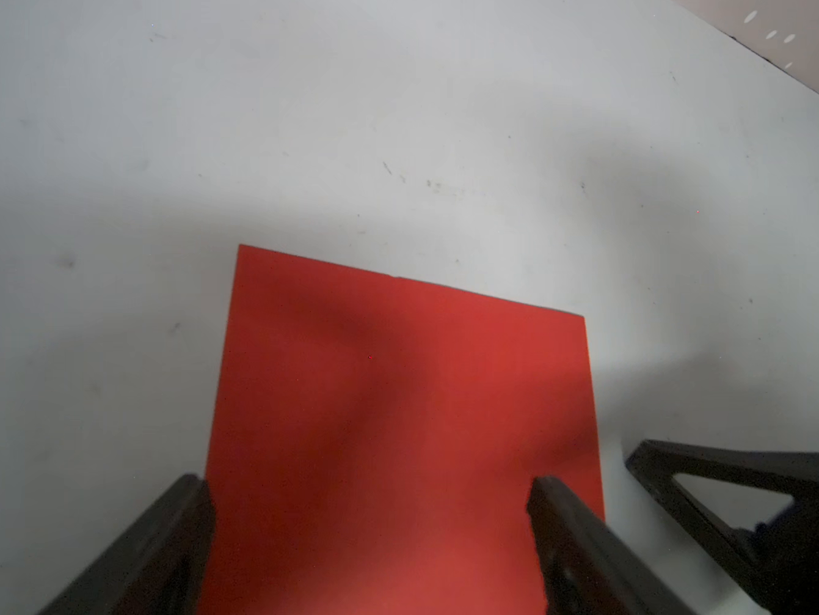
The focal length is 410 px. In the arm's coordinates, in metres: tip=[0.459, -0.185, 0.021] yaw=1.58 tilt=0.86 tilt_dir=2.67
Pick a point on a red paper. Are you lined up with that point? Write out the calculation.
Red paper: at (393, 411)
Spot straight below the gripper: (340, 479)
Gap right in the picture ~ 0.017 m
Gap up in the picture ~ 0.016 m
Picture right, in the arm's axes = (cos(yaw), sin(yaw)) = (cos(1.58), sin(1.58)) = (-0.009, 1.000)
Picture up, in the arm's axes = (-sin(yaw), cos(yaw)) = (-1.000, -0.009)
Move = gap right * picture right + gap up * picture up = 0.017 * (-0.009, 1.000) + 0.016 * (-1.000, -0.009) = (-0.016, 0.017) m
Target = tip + move = (0.459, -0.185) + (-0.016, 0.017) = (0.443, -0.168) m
Distance to move = sqrt((-0.016)**2 + 0.017**2) = 0.023 m
Lined up (within 0.02 m)? 0.023 >= 0.02, so no
